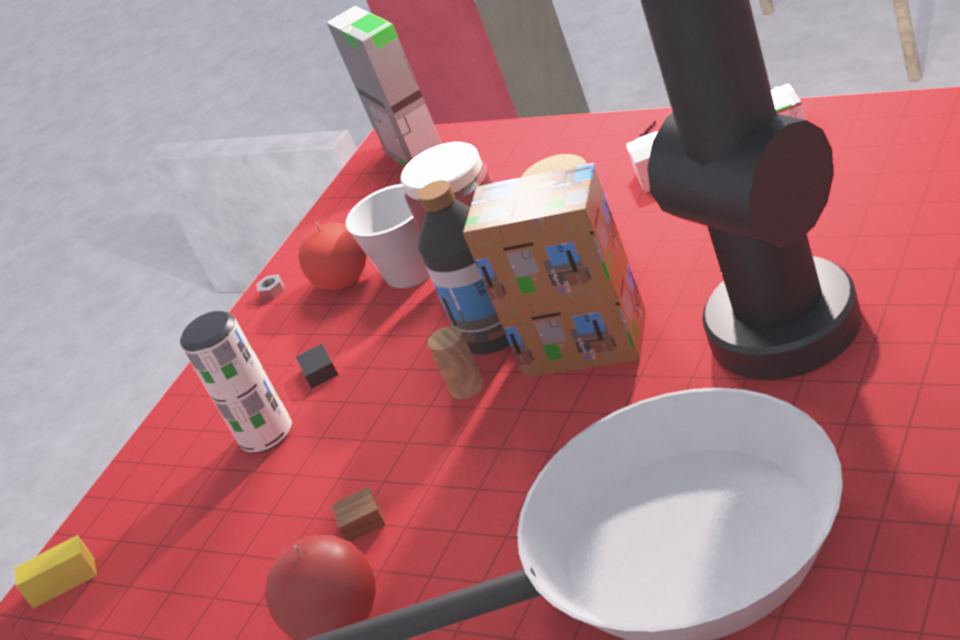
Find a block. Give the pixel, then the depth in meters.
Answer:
(316, 365), 1.418 meters

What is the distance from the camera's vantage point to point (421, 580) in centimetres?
116.1

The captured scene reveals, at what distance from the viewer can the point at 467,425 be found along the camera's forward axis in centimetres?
129.4

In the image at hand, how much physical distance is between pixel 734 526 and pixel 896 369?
0.646ft

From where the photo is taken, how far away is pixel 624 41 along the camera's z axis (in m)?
3.578

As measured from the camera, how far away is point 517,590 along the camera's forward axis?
1058 millimetres

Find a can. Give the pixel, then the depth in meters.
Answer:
(236, 381), 1.314 meters

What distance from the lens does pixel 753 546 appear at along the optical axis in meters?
1.066

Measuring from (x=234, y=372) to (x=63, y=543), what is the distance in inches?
8.41

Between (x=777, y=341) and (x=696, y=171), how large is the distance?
0.161 meters

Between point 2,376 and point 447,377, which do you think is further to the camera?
point 2,376

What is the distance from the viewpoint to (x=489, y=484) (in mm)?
1223

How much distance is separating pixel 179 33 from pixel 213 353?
3.565 metres

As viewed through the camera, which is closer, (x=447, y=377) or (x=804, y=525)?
(x=804, y=525)

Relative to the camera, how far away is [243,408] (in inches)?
52.37

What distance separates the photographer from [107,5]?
511.5cm

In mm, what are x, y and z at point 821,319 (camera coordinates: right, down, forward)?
(275, 0, 1189)

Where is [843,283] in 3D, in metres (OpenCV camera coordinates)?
(0.299, -0.030, 1.215)

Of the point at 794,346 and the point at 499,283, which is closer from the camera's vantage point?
the point at 794,346
